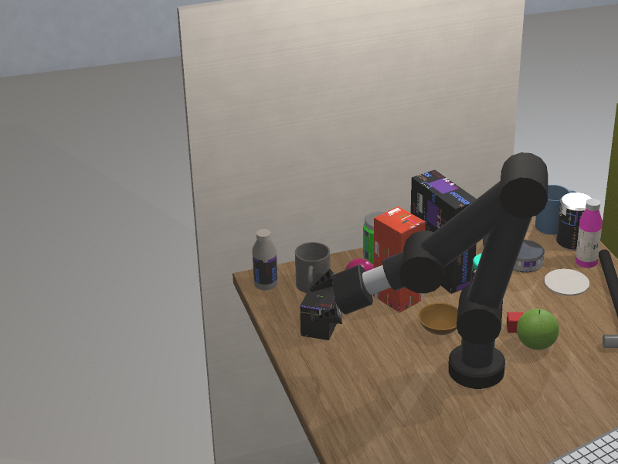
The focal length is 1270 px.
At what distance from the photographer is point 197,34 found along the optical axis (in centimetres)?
279.9

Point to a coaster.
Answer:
[566,282]

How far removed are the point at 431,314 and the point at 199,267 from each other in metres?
0.738

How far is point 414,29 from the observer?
9.720ft

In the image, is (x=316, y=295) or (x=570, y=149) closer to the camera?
(x=316, y=295)

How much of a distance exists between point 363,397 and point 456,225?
1.262 feet

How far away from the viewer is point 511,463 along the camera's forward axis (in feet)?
7.373

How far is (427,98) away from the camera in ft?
10.081

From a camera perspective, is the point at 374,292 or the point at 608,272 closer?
the point at 374,292

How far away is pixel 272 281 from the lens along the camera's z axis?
270.6 centimetres

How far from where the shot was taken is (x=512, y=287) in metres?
2.703

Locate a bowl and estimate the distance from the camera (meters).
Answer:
(439,318), 2.605 meters

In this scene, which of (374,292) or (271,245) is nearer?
(374,292)

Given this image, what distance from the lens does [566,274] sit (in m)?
2.733

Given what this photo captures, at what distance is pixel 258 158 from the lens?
301.1 centimetres

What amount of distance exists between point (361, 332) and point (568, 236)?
551 millimetres

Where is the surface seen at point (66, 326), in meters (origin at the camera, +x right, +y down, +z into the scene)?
(-0.792, 0.310, 4.151)

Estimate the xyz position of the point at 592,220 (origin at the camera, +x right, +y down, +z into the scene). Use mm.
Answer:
(602, -24, 2699)

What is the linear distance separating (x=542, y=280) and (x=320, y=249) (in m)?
0.482
